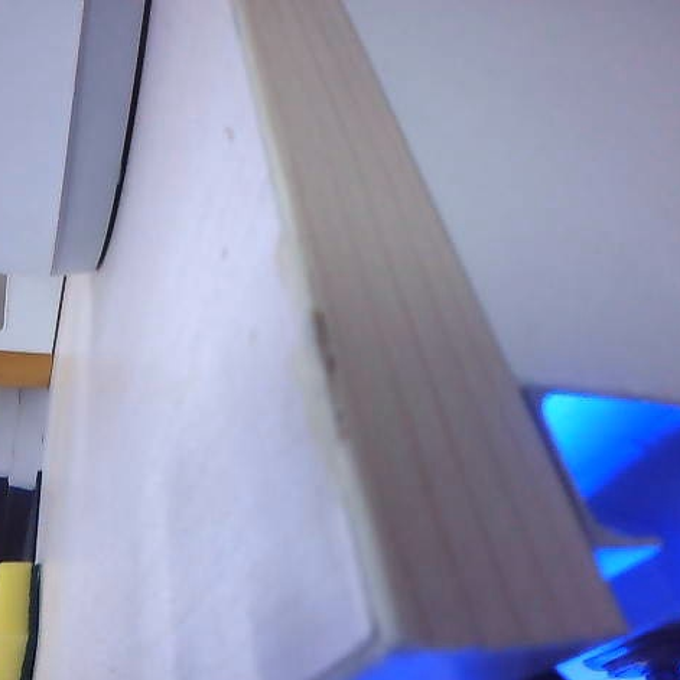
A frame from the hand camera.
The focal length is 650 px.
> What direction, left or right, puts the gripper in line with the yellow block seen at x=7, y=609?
Pretty sure it's left.
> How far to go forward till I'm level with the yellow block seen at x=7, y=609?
220 mm more.
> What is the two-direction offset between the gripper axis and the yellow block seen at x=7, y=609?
It's 169 mm to the left and 303 mm down in the gripper's frame.
